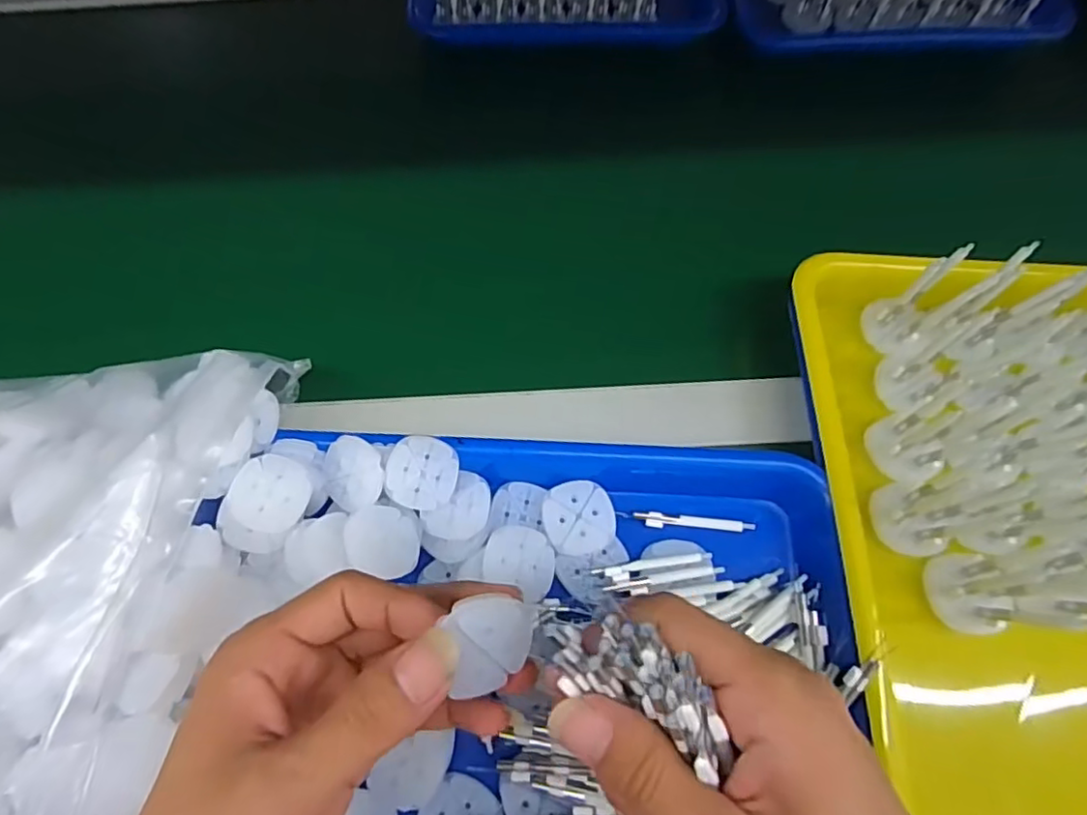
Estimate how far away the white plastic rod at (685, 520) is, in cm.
30.9
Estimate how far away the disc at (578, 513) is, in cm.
30.5
